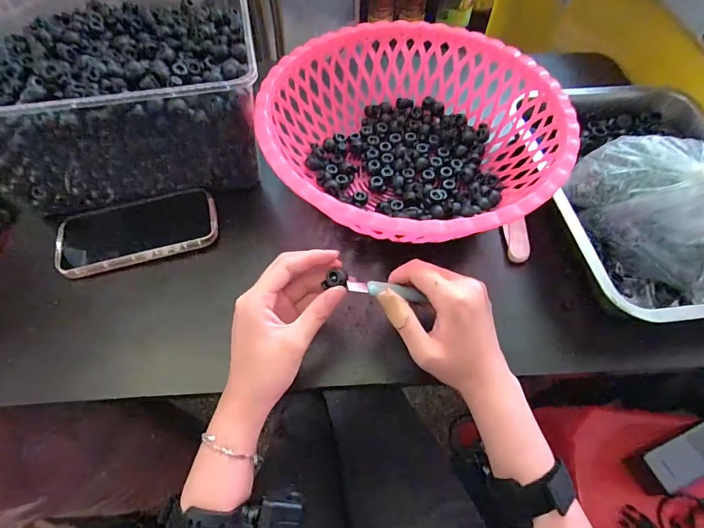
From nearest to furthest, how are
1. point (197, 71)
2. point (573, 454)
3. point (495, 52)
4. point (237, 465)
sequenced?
point (237, 465) → point (197, 71) → point (495, 52) → point (573, 454)

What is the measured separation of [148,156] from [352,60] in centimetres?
26.3

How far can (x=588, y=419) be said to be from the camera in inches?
24.25

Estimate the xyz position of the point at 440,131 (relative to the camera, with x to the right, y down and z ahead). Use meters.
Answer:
(0.108, -0.162, 0.479)

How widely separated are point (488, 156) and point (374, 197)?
5.95 inches

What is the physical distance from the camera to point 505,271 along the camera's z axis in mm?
425

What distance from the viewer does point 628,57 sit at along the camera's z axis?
2.295 ft

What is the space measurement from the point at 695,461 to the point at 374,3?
194.4cm

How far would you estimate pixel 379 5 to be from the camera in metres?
1.775

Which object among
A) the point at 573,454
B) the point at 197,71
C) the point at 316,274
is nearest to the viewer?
the point at 316,274

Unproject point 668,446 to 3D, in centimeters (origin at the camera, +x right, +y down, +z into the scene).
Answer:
(43.9, 25.3, 54.3)

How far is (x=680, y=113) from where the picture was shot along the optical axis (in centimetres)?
50.3

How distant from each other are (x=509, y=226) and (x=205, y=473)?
368 millimetres

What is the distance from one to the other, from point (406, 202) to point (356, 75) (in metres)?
0.190

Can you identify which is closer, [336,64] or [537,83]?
[537,83]

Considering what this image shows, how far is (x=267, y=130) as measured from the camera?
0.360m

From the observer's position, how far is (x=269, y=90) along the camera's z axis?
396 millimetres

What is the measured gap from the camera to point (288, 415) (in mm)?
768

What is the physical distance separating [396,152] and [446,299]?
0.231 meters

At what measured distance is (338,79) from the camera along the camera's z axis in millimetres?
480

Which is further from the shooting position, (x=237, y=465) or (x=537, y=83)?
(x=537, y=83)

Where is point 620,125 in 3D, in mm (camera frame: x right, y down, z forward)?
(349, -180, 508)

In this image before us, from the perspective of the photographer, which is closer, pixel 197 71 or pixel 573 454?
pixel 197 71
